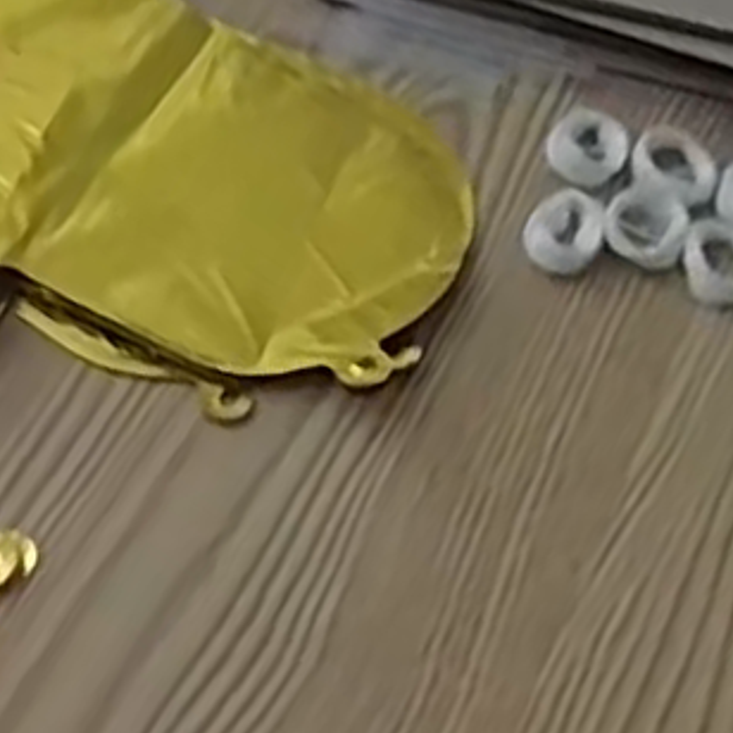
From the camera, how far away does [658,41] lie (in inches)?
19.65

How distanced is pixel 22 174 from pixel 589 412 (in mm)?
183

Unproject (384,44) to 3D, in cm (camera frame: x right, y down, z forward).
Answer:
(0.6, -10.9, 49.5)

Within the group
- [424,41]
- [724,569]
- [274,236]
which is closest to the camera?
[724,569]

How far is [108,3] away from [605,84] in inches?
6.63

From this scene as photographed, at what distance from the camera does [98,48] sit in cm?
47.5

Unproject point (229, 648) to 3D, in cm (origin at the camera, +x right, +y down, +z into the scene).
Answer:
(-3.5, 7.2, 37.2)

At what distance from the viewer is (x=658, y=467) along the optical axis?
41.2cm

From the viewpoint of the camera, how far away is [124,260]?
0.429 metres

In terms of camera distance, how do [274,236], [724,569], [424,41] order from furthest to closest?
[424,41], [274,236], [724,569]

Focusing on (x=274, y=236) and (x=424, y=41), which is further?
(x=424, y=41)

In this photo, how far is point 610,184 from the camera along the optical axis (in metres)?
0.462

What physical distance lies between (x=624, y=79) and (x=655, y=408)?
0.124 metres

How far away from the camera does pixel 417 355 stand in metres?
0.419

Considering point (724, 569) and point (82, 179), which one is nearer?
point (724, 569)

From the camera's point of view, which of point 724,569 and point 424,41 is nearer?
point 724,569

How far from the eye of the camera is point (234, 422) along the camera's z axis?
0.409 meters

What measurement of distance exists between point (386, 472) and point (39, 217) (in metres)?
0.131

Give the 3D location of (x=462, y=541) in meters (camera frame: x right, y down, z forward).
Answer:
(0.025, 0.046, 0.395)

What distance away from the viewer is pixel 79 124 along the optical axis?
0.456 m

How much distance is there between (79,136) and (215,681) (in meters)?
0.183

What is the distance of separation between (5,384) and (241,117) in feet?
0.396

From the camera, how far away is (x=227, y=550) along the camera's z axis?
1.271ft
